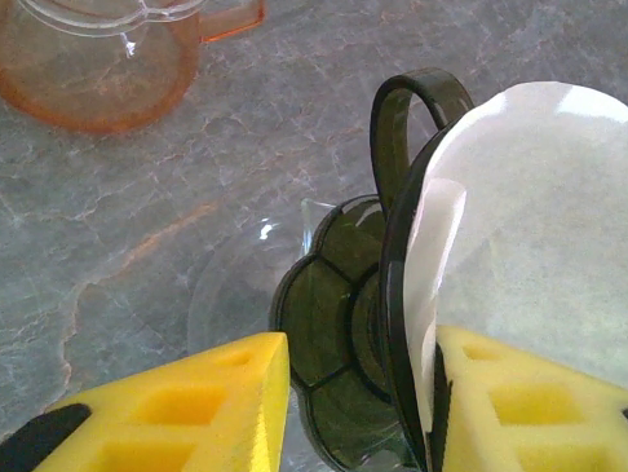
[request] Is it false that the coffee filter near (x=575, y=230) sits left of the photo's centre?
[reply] yes
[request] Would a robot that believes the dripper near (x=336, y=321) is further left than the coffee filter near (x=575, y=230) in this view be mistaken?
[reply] no
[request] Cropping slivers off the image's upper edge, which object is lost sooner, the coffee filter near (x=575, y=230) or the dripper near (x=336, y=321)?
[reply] the coffee filter
